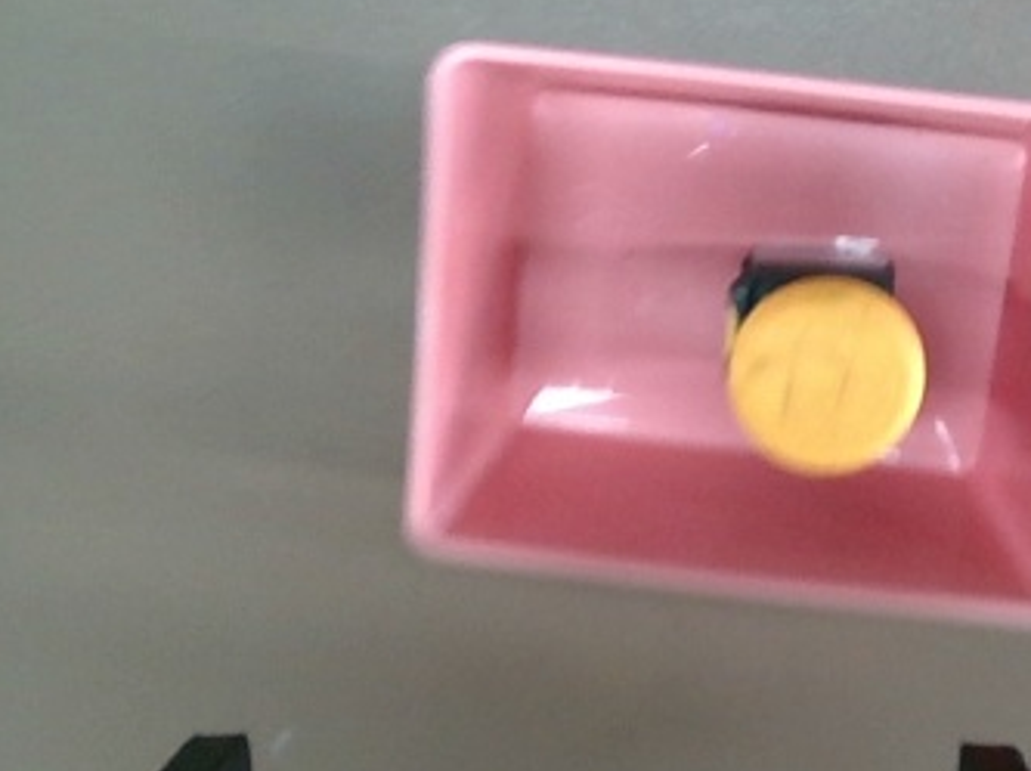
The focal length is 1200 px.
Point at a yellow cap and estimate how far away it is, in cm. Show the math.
Location: (828, 366)
Opposite edges: (826, 277), (826, 475)
Span in the image = 475 - 277 = 198 px
Physical span ≈ 4.0 cm
Depth = focal length · physical span / span in the image = 1200 · 4.0 / 198 = 24.2 cm
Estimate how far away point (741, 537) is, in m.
0.285
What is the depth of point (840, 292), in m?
0.240
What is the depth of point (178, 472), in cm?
33.7
